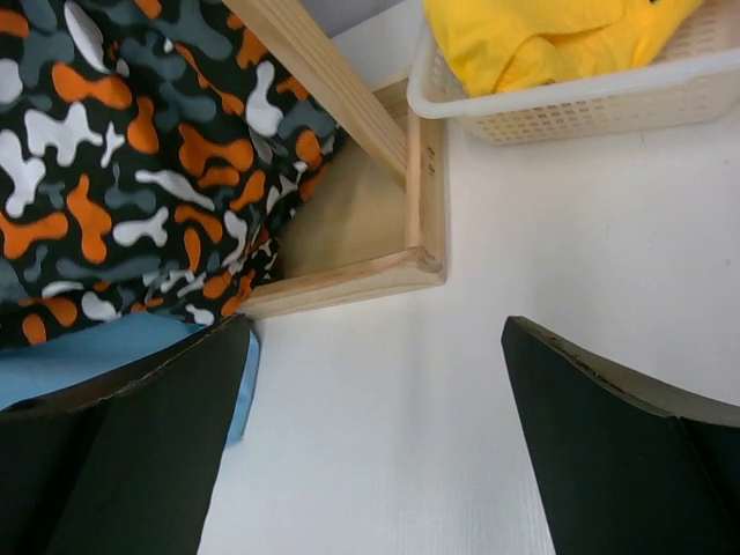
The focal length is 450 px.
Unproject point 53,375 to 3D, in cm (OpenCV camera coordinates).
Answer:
(-26.2, 8.5, 36.4)

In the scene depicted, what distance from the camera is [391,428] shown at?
40.2 centimetres

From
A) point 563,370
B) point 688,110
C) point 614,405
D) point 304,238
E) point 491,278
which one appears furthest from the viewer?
point 304,238

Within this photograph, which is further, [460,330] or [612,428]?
[460,330]

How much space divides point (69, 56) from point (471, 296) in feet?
1.18

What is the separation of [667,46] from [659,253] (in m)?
0.19

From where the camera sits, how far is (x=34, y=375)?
355 millimetres

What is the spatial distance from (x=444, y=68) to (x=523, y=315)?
0.767 ft

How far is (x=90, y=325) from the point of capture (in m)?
0.38

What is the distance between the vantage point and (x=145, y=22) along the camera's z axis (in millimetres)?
331

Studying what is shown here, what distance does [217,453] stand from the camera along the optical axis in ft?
0.41

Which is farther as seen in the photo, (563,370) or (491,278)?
(491,278)

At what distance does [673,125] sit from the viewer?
1.174ft

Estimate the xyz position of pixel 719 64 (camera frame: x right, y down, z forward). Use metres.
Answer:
(0.202, -0.120, 0.255)

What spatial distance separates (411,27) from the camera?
59.2 cm

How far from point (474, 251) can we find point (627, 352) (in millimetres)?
155

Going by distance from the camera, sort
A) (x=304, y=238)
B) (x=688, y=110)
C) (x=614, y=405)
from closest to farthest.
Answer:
(x=614, y=405)
(x=688, y=110)
(x=304, y=238)

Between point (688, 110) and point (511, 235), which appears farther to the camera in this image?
point (511, 235)

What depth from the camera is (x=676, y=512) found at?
0.07 metres

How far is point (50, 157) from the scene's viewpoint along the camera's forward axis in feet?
1.05

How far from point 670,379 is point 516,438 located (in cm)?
11.7

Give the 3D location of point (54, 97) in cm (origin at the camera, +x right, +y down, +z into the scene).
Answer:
(-22.3, -12.2, 31.2)

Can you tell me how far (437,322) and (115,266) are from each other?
277 mm
